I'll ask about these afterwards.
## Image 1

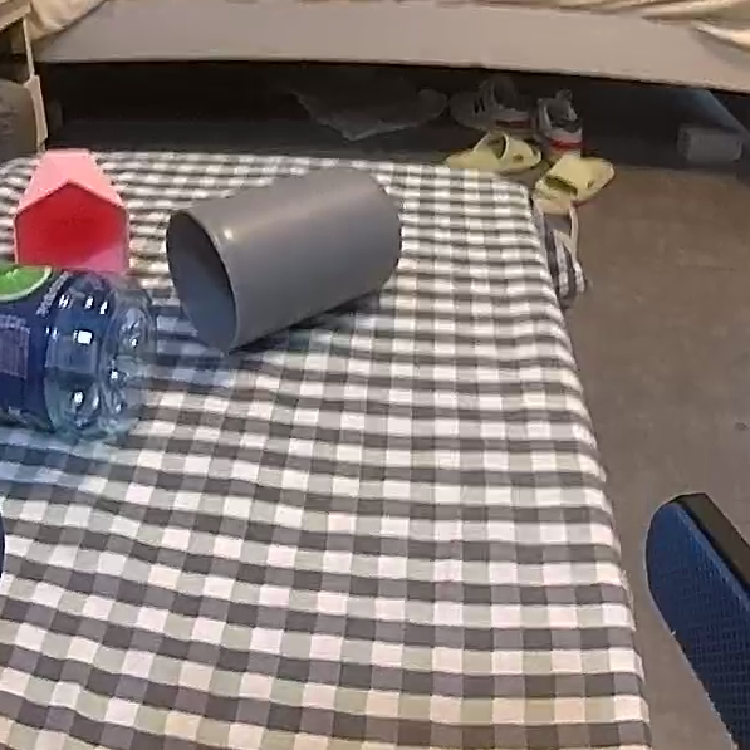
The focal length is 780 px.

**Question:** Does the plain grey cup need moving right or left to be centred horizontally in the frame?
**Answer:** Right

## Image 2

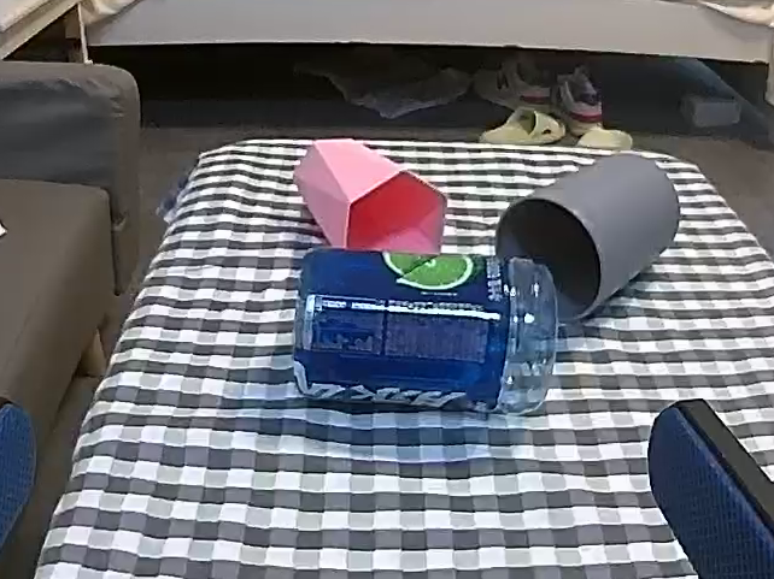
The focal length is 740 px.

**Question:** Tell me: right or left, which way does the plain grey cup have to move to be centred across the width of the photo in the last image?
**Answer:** Left

